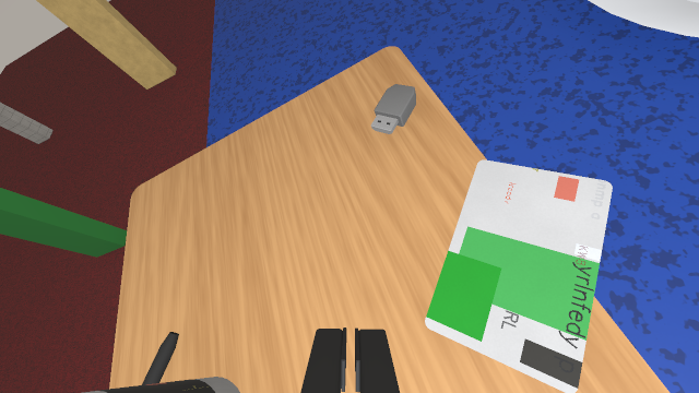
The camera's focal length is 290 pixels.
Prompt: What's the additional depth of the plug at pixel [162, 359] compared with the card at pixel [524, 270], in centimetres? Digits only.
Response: 3.4

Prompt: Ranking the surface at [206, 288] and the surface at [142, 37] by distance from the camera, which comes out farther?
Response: surface at [142, 37]

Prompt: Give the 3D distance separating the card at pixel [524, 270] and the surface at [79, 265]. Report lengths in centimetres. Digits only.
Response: 210.5

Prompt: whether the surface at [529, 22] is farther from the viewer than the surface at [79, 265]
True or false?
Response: False.

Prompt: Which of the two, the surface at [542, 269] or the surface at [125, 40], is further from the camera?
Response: surface at [125, 40]

